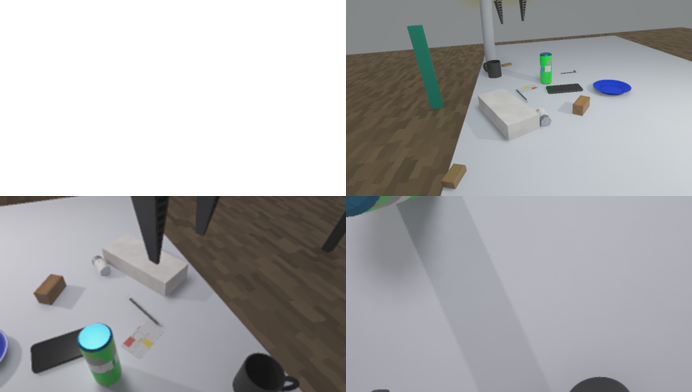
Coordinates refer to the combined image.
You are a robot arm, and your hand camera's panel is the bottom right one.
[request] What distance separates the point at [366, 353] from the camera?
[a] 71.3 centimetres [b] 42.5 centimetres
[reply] b
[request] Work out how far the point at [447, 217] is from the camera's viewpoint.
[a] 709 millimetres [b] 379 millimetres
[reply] b
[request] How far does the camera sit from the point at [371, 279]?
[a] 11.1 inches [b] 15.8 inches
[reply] b
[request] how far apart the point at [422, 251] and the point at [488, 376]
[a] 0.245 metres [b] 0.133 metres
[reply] b
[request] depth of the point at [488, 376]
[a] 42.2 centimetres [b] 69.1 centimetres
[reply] a
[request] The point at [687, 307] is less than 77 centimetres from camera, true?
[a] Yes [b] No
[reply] a
